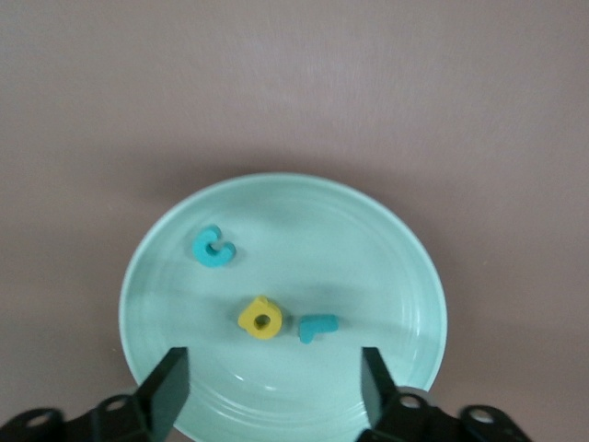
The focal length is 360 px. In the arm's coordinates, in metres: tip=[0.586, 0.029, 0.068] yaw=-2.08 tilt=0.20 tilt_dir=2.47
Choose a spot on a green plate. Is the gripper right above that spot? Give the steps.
Green plate: at (322, 249)
Where the gripper would land: (285, 289)
Offset right in the picture ≈ 0.024 m
Offset up in the picture ≈ 0.027 m
Picture right, in the arm's axes = (cos(yaw), sin(yaw)) = (cos(-2.08), sin(-2.08)) = (-0.487, -0.873)
Picture up, in the arm's axes = (-sin(yaw), cos(yaw)) = (0.873, -0.487)
Move = offset right × picture right + offset up × picture up = 0.024 × (-0.487, -0.873) + 0.027 × (0.873, -0.487) = (0.012, -0.034) m
Target = tip + move = (0.586, 0.029) + (0.012, -0.034) = (0.598, -0.005) m
Distance to move = √(0.012² + (-0.034)²) = 0.036 m
Lined up (within 0.02 m)? 0.036 ≥ 0.02, so no
